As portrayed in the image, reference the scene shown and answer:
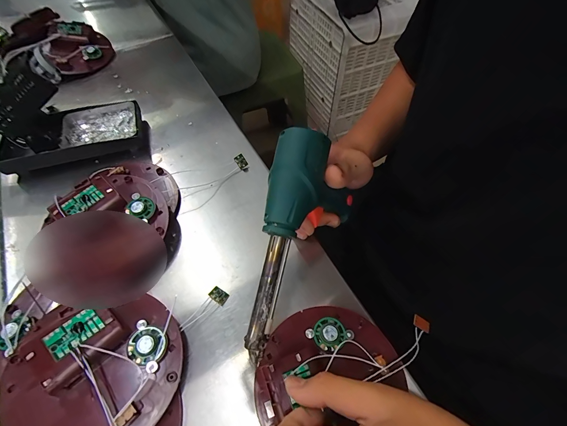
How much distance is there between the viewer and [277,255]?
0.218 m

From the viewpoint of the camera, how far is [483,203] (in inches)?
13.48

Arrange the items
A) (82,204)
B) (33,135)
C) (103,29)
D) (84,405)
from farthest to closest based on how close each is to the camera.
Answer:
(103,29) → (33,135) → (82,204) → (84,405)

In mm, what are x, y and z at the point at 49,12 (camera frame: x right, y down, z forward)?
(-394, -337, 490)

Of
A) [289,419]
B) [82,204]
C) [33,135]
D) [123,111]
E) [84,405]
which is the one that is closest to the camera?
[289,419]

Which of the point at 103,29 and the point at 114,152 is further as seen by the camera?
the point at 103,29

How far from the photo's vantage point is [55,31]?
0.460 metres

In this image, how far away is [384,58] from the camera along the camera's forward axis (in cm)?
101.8

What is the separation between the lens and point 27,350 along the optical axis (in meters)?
0.211

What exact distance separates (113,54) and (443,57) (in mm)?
511

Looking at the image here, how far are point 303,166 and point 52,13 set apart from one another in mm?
570

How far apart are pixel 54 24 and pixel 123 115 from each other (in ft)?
0.790

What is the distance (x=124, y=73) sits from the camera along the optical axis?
0.492 metres

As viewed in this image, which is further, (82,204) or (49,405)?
(82,204)

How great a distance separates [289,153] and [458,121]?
0.242 meters

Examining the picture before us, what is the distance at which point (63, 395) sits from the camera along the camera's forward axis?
0.212 metres

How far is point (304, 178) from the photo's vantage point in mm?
220

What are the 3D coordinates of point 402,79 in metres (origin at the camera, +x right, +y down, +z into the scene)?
(0.162, -0.183, 0.398)

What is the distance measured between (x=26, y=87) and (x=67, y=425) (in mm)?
312

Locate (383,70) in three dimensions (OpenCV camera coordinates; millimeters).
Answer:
(362, -517, 1058)

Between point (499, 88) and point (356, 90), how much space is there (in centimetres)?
82.2

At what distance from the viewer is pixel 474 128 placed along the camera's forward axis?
1.116 feet

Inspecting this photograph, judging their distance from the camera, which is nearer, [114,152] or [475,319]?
[475,319]
